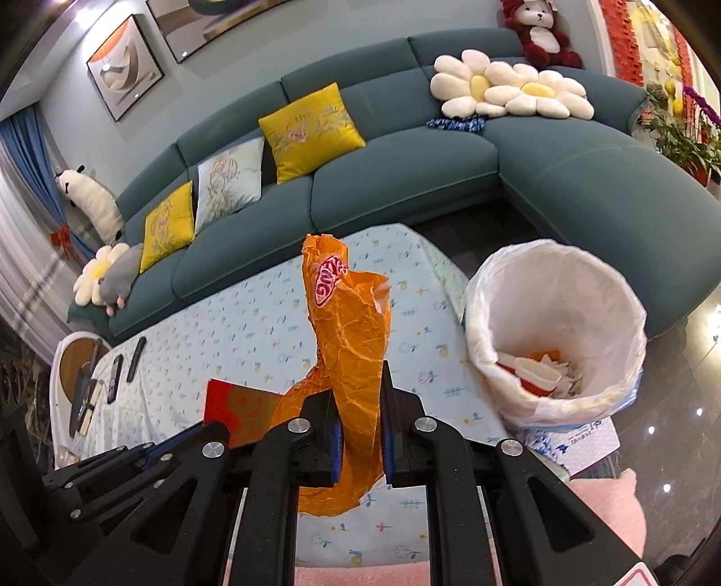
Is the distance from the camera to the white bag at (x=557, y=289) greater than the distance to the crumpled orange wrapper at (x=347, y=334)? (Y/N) Y.
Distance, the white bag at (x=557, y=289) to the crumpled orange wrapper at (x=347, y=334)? Best guess: 44.1 cm.
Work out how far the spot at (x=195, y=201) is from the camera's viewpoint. 127.5 cm.
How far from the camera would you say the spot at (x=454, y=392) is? Close to 29.8 cm.
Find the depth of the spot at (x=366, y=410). About 7.9 cm.
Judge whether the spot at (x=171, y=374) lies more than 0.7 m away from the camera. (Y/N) N.
